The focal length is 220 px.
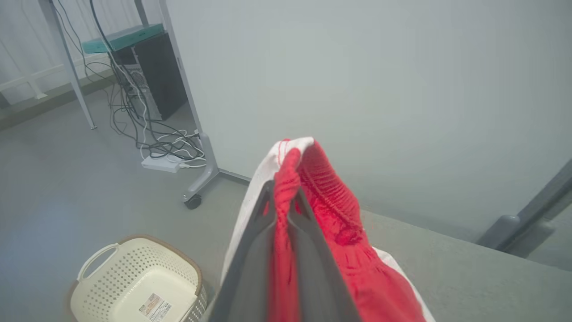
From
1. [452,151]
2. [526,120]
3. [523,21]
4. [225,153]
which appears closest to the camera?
[523,21]

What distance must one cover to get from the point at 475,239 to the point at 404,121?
0.403 meters

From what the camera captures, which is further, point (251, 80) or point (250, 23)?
point (251, 80)

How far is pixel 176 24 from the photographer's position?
0.580 m

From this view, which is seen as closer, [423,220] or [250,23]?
[250,23]

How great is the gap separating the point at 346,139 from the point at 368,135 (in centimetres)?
5.8

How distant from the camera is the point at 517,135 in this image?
0.402 meters

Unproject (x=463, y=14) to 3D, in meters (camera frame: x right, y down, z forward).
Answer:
(0.289, -0.227, 0.340)

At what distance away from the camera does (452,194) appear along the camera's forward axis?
53.5 centimetres

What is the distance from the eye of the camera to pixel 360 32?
41.8 centimetres

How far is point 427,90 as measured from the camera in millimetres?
428

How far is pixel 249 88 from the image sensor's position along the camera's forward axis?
0.608m

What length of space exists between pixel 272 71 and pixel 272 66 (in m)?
0.011

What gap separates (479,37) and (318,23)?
10.91 inches

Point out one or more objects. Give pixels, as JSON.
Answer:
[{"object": "cream perforated basket", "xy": [133, 281]}, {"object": "garment", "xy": [330, 209]}, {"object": "black case", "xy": [156, 76]}]

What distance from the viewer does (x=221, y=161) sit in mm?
879

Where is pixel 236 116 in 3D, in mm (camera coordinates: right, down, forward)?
(-149, -123, 694)

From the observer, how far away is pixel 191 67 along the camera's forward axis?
652 mm
